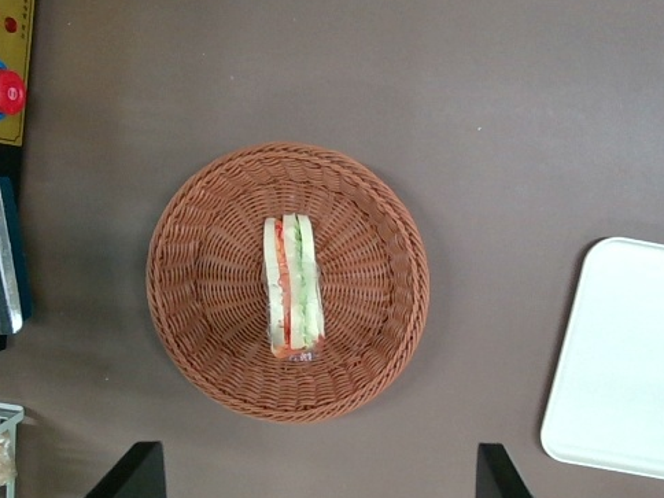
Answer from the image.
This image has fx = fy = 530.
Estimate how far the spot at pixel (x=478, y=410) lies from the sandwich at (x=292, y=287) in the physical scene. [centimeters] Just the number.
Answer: 26.8
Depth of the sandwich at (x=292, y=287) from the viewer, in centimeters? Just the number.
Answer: 52.4
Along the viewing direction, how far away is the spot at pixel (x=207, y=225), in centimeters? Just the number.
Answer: 59.3
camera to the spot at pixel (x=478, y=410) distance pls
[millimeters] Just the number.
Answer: 601
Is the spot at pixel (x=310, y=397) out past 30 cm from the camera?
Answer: yes
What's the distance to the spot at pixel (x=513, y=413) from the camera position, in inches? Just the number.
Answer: 23.5
